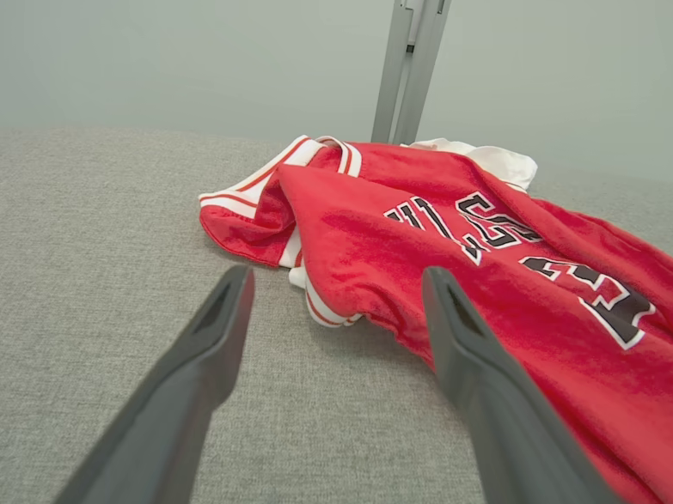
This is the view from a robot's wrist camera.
camera depth of the surface at (501, 183) (centimeters): 32.1
camera depth of the surface at (348, 14) (centimeters): 63.5
camera depth of the surface at (522, 286) (centimeters): 21.2
camera depth of the surface at (641, 441) (centimeters): 17.9
camera depth of the surface at (67, 377) (centimeters): 17.9
camera depth of the surface at (585, 311) (centimeters): 20.9
the surface at (546, 431) depth (from camera) (centimeters): 6.4
dist the surface at (522, 286) to the surface at (67, 377) (centimeters): 21.8
